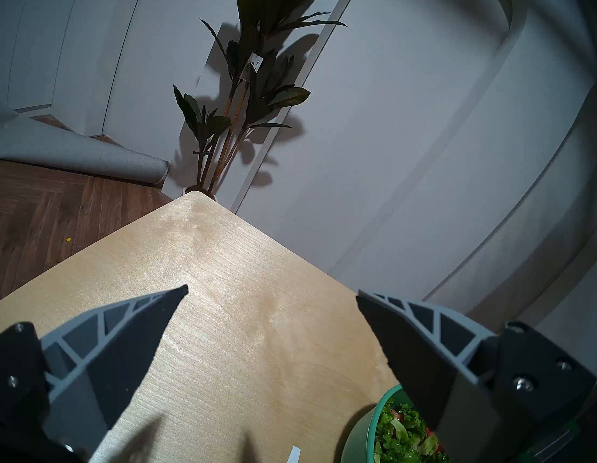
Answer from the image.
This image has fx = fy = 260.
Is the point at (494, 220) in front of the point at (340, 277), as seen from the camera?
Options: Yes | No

Yes

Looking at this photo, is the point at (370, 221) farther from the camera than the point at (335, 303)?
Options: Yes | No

Yes

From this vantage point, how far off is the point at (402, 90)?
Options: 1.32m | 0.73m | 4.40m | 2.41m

1.32m

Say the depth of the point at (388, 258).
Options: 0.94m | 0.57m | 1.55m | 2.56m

1.55m

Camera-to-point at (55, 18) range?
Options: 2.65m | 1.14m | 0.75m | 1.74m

1.14m

